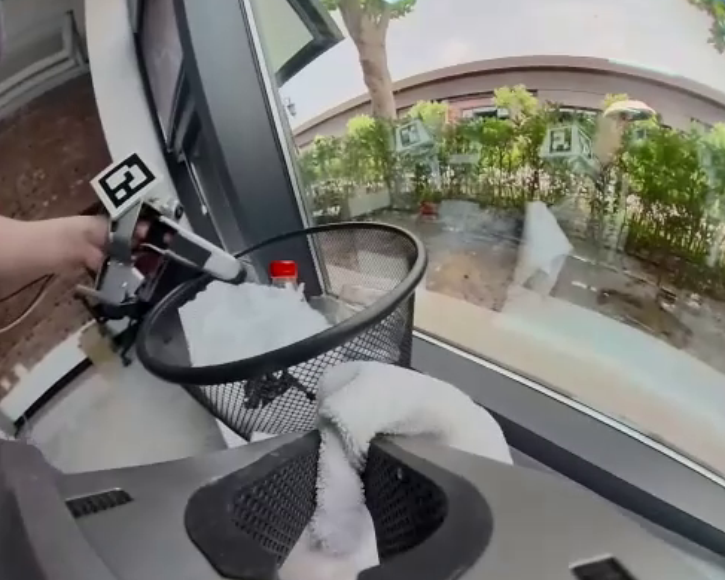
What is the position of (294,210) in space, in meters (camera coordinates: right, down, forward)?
(-0.144, -0.175, 0.466)

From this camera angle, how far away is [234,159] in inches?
13.85

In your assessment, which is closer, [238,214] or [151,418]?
[238,214]

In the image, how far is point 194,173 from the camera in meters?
0.771

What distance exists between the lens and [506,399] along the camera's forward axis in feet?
0.817

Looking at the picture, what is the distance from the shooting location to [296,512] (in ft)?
0.217

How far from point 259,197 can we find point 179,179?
738 millimetres

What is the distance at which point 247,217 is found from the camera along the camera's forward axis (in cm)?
39.7

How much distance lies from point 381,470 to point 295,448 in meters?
0.038

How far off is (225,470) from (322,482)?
5.3 cm

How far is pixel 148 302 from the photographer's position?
0.665ft

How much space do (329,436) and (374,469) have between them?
0.025 metres

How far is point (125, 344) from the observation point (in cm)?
116.1

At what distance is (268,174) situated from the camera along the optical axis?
16.01 inches

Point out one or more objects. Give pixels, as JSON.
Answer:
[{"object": "cloth", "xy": [405, 400]}]

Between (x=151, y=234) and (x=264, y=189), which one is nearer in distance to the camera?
(x=151, y=234)

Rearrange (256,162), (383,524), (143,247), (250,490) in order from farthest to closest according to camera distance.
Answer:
(256,162) → (143,247) → (383,524) → (250,490)

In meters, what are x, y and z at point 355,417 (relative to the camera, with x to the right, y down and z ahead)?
(-0.002, 0.056, 0.089)
